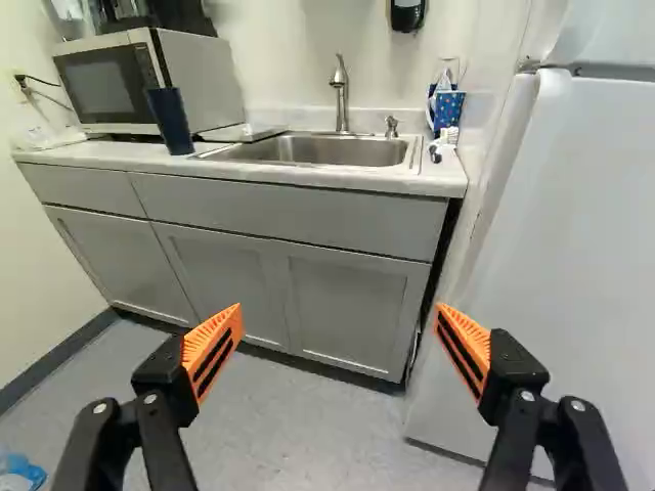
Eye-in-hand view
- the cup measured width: 7.5 cm
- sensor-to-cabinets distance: 81.1 cm
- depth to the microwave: 71.8 cm
